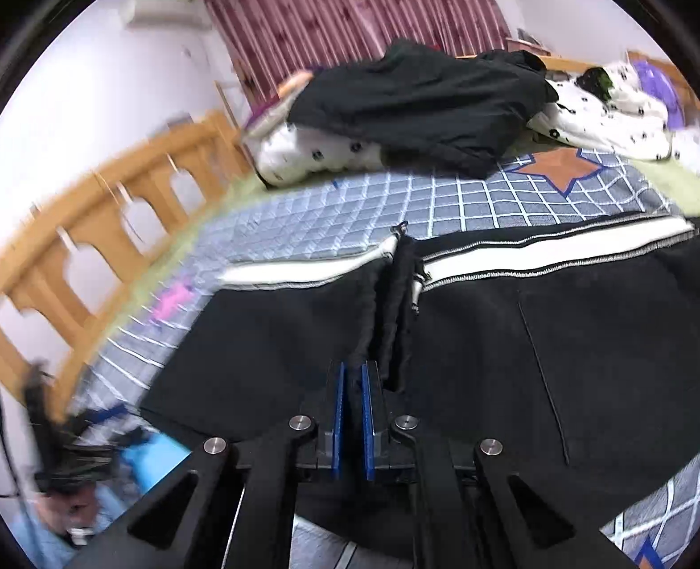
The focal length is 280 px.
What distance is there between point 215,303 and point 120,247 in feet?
1.889

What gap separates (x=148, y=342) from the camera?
36.4cm

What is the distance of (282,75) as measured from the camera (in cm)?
182.9

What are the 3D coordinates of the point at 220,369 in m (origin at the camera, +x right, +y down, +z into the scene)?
(-0.122, 0.078, 0.227)

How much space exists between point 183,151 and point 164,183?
0.580 feet

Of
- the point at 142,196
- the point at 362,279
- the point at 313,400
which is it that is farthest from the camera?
the point at 142,196

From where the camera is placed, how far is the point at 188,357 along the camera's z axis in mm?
251

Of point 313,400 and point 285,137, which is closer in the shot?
point 313,400

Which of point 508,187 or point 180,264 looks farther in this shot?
point 180,264

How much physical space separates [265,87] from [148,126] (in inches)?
48.34

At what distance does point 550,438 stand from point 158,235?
1.004 meters

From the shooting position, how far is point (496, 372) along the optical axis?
0.154 meters

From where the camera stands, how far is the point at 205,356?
24.6 cm

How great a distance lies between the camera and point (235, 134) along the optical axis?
1.035 meters

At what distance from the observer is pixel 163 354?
315 millimetres

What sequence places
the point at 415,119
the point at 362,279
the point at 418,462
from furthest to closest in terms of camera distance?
the point at 415,119, the point at 362,279, the point at 418,462

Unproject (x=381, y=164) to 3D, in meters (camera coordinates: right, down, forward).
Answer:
(0.070, -0.268, 0.568)

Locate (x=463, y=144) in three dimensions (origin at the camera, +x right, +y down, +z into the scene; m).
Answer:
(0.184, -0.230, 0.379)

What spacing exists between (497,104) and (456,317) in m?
0.409

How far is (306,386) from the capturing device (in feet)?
0.624

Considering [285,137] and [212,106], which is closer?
[285,137]

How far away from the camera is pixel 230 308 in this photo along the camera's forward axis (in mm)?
290

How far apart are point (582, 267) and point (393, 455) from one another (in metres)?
0.230
